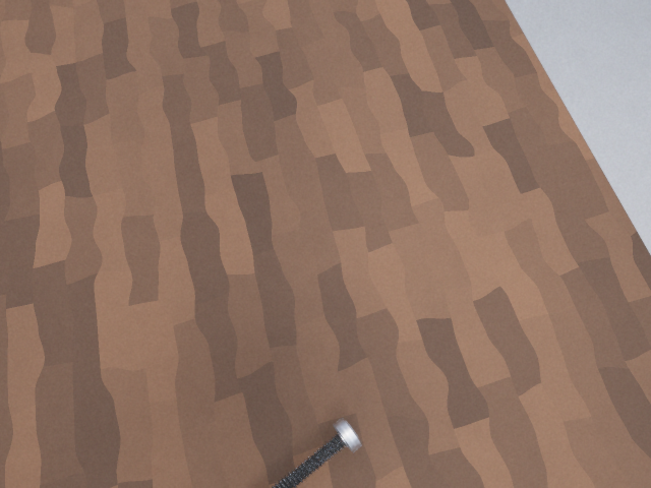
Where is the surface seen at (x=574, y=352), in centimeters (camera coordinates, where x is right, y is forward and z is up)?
(9.3, 19.3, -4.0)

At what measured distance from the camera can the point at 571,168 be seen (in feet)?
0.747

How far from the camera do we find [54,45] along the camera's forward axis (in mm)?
264

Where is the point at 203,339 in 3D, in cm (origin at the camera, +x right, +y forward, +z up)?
(-4.5, 19.9, -3.6)

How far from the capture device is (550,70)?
131.3cm

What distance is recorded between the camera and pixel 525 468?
0.177m

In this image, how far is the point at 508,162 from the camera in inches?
9.05

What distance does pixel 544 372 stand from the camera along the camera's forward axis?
190 mm

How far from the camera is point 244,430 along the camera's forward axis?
185 millimetres

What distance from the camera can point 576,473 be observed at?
0.176 metres

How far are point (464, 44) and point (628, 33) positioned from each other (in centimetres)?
140.2

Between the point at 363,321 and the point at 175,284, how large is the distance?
0.246 feet

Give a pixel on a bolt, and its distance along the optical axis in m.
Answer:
(322, 454), 0.173 m

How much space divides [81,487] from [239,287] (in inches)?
3.34
